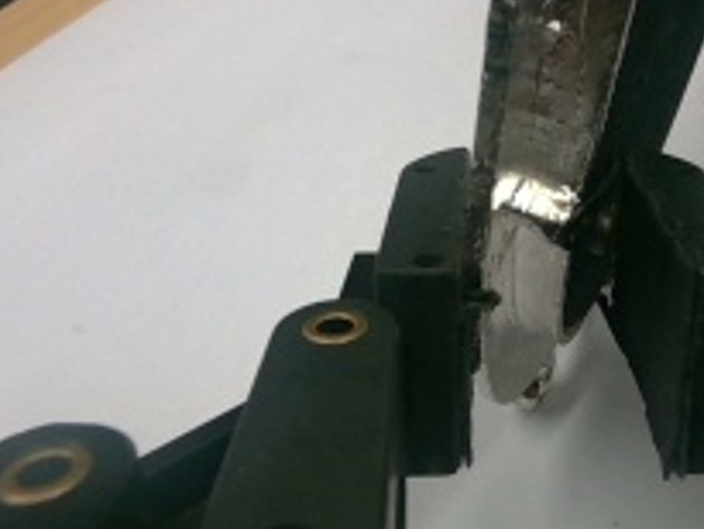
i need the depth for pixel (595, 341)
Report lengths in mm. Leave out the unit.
165

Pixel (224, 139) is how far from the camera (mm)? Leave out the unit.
257

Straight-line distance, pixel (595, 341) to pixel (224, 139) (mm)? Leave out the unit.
145

